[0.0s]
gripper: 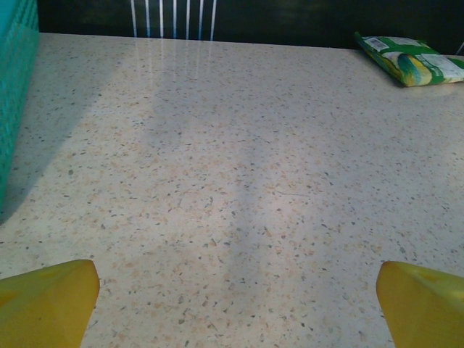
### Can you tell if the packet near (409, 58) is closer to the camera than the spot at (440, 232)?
No.

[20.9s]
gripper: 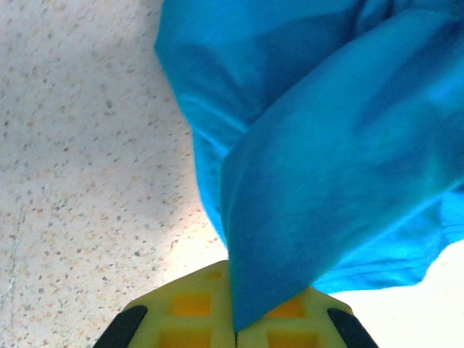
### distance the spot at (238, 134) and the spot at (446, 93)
4.4 inches.

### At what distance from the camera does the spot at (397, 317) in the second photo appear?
9.4 inches.

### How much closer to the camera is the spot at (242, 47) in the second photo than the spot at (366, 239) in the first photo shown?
1.8 inches.

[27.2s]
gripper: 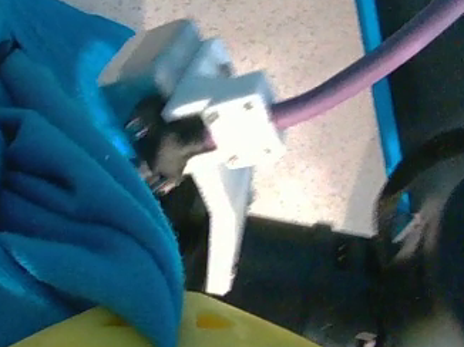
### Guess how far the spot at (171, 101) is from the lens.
6.0 inches.

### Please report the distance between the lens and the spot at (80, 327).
3.0 inches.

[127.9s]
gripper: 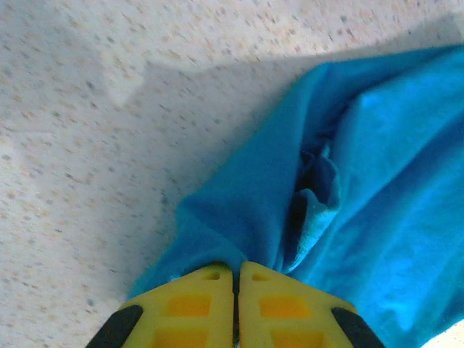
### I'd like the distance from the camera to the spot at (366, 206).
7.9 inches.

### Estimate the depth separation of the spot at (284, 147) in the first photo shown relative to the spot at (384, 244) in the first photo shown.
2.4 inches.

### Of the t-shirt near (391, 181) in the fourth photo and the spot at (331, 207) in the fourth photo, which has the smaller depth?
The spot at (331, 207) in the fourth photo.

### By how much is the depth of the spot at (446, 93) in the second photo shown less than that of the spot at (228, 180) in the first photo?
3.3 inches.

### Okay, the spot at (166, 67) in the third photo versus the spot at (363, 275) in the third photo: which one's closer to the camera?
The spot at (166, 67) in the third photo.

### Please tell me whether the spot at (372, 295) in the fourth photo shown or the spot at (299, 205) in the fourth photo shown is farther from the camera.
The spot at (372, 295) in the fourth photo shown.

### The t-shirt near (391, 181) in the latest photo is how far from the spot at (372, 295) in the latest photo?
3.4 inches.

